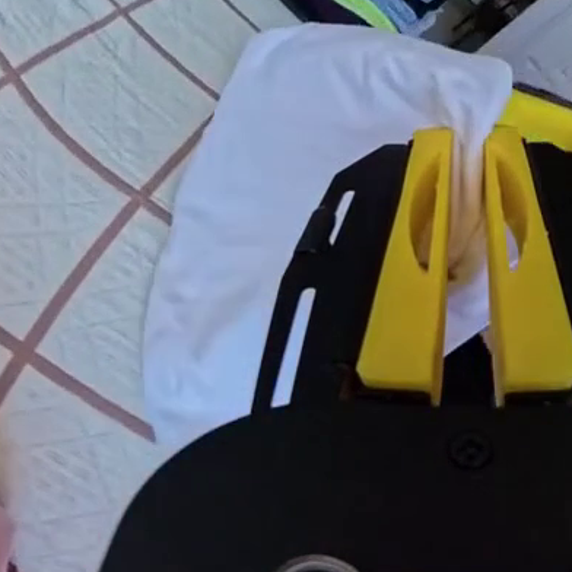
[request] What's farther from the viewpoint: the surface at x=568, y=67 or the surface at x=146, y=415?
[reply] That's the surface at x=568, y=67.
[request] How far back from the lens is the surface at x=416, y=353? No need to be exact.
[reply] Roughly 7 centimetres from the viewpoint.
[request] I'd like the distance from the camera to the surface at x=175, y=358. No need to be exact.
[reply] Maybe 34 centimetres.
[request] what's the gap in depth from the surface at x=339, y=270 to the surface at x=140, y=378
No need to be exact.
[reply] Something like 26 centimetres.
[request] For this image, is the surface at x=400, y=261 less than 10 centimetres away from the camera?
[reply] Yes.
